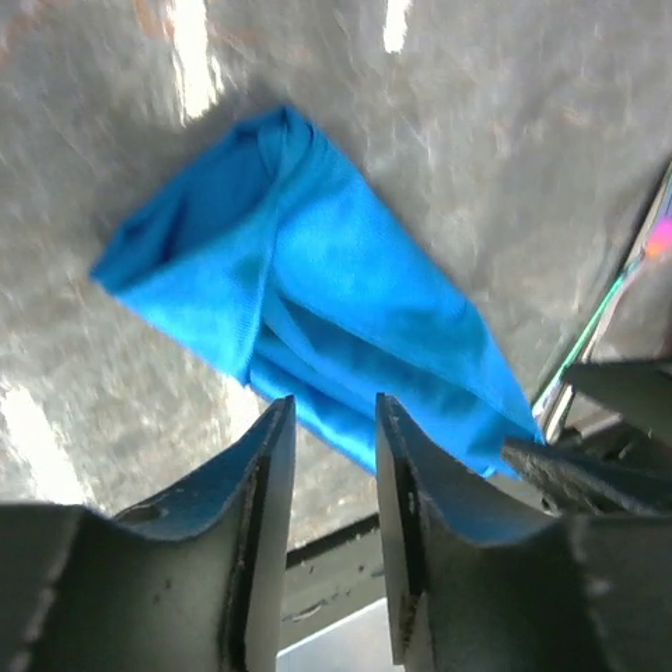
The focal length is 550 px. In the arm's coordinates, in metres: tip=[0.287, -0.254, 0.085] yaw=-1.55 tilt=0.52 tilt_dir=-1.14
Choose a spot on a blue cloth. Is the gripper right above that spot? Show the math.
Blue cloth: pixel (265, 259)
Spot straight below the gripper: (265, 310)
Offset right in the picture ≈ 0.002 m
Offset up in the picture ≈ 0.017 m
Picture right, in the arm's axes = (cos(yaw), sin(yaw)) = (cos(-1.55), sin(-1.55)) = (0.021, -1.000)
Picture up, in the arm's axes = (-sin(yaw), cos(yaw)) = (1.000, 0.021)
Move = offset right * picture right + offset up * picture up = 0.002 * (0.021, -1.000) + 0.017 * (1.000, 0.021) = (0.017, -0.002) m
Goal = tip + move = (0.287, -0.254) + (0.017, -0.002) = (0.304, -0.256) m
Length of the move = sqrt(0.017^2 + (-0.002)^2) = 0.017 m
Lined up (within 0.02 m)? 0.017 < 0.02, so yes
